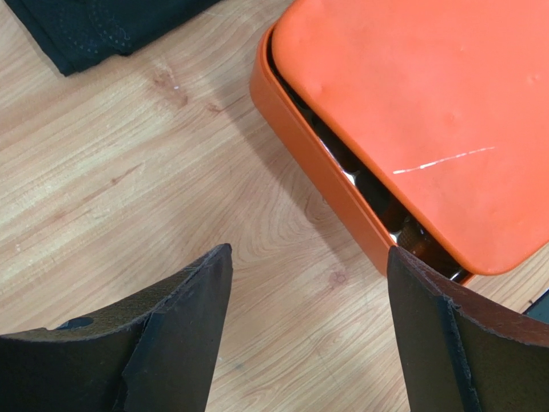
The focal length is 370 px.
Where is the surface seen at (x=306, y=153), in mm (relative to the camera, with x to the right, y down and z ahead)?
(20, -31, 219)

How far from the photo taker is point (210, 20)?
9.76 inches

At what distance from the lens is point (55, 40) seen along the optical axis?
220 mm

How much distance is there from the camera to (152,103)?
242 millimetres

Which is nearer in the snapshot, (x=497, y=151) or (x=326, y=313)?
(x=497, y=151)

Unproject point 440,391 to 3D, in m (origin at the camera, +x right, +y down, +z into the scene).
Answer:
(0.039, 0.044, 0.083)

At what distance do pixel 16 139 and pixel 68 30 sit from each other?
7.0 centimetres

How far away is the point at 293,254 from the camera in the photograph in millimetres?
253

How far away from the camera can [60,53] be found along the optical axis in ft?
0.727

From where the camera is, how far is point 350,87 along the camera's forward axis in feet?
0.613

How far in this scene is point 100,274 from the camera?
0.775ft

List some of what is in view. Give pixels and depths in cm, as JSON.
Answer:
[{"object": "lid", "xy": [490, 111], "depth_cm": 19.0}, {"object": "box wall", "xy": [318, 163], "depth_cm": 21.3}]

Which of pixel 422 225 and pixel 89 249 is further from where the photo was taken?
pixel 89 249

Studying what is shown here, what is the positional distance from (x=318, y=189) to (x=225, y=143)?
6.8 cm

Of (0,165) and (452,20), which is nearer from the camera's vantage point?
(452,20)

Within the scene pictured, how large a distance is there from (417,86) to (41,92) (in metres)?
0.217

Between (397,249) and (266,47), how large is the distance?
0.417 ft

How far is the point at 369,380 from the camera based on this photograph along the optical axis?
259mm
